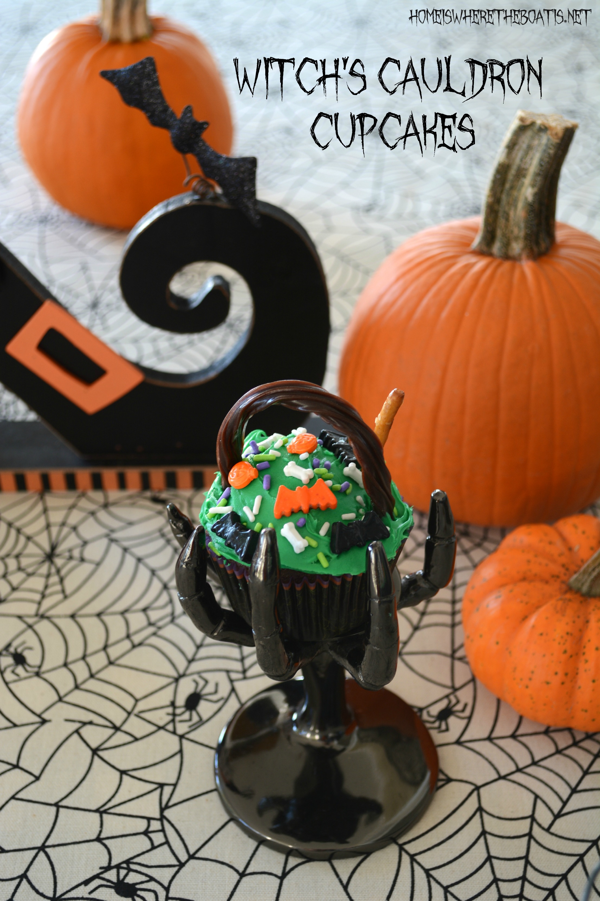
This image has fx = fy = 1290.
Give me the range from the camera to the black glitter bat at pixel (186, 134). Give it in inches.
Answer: I'd estimate 21.8 inches.
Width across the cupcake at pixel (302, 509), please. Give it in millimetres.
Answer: Best guess: 68 millimetres.
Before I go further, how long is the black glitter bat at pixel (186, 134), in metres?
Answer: Somewhere around 0.091 metres.
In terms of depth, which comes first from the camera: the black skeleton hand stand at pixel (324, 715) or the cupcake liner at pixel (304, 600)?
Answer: The cupcake liner is nearer the lens.
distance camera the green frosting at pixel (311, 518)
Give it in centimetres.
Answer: The depth is 43.8 centimetres.
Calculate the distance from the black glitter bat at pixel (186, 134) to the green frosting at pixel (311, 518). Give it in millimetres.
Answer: I get 203 millimetres.
